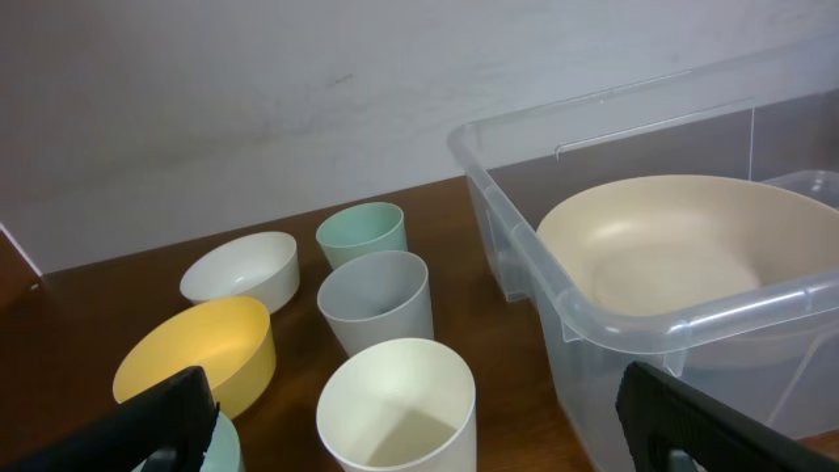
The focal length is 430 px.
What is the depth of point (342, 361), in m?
0.350
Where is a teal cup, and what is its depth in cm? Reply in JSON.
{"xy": [362, 230], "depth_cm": 39.9}
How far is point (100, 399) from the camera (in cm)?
37.1
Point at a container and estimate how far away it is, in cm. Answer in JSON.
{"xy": [736, 118], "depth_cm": 39.3}
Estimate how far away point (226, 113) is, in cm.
55.8
